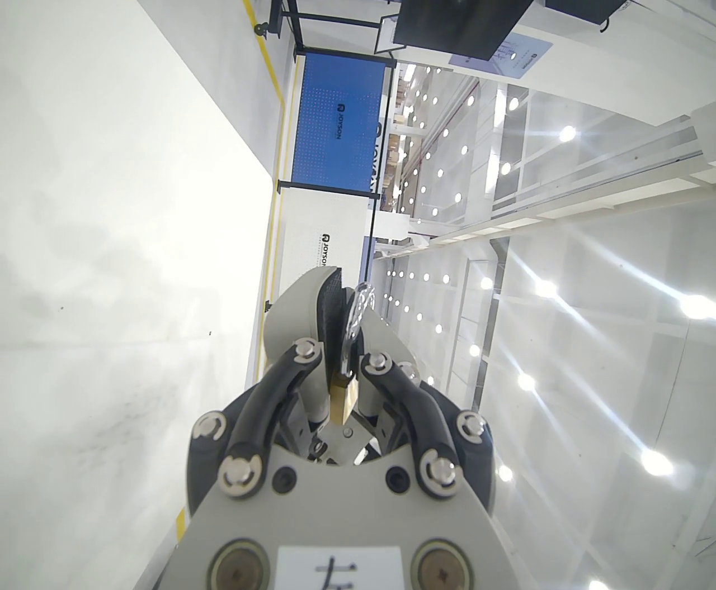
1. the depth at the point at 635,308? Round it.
412 cm
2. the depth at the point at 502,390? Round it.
666 cm
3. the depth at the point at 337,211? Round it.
315 cm
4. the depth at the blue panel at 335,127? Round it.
299 cm
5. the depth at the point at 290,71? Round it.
279 cm
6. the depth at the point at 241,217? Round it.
47 cm
